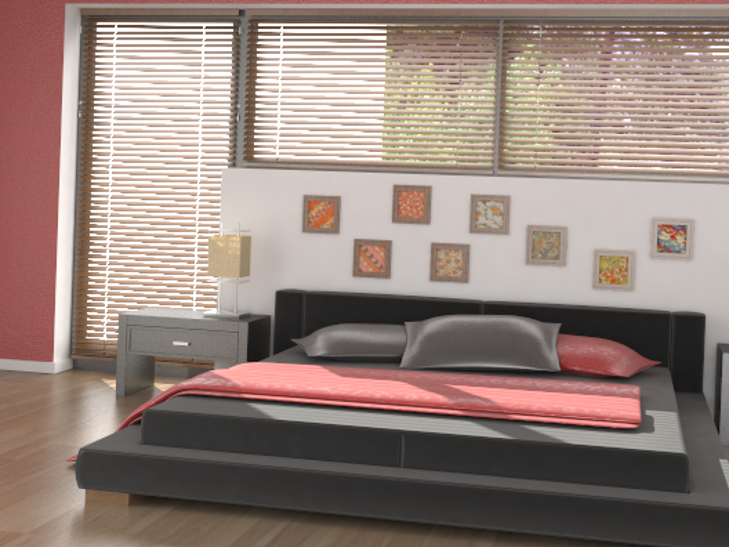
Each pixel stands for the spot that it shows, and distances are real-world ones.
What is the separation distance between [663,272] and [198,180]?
261 centimetres

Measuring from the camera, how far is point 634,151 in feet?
21.0

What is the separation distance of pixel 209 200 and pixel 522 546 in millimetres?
3531

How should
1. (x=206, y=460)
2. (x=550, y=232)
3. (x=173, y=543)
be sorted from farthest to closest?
(x=550, y=232) → (x=206, y=460) → (x=173, y=543)

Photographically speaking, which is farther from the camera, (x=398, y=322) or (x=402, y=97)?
(x=402, y=97)

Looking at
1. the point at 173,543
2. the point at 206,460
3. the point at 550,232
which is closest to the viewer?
the point at 173,543

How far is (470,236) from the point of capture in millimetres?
6326

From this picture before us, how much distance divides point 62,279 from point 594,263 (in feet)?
9.88

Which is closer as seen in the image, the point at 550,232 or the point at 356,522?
the point at 356,522

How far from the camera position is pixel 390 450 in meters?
4.11

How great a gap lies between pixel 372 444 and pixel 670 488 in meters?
0.97

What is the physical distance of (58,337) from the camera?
23.0ft

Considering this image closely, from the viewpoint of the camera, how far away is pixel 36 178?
6.94 metres

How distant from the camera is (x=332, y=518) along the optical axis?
4146 mm

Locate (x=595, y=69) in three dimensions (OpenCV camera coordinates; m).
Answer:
(1.21, -1.07, 6.41)

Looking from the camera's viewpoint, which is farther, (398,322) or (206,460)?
(398,322)

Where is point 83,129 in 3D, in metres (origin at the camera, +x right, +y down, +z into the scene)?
(-1.63, -0.84, 7.05)

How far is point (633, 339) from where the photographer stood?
5.99 m

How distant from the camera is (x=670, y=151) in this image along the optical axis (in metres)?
6.36

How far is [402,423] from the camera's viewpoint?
13.9 ft

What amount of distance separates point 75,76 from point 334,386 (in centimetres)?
325

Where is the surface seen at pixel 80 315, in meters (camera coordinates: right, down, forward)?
(-1.65, 0.24, 7.12)

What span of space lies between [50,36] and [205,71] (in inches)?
35.7
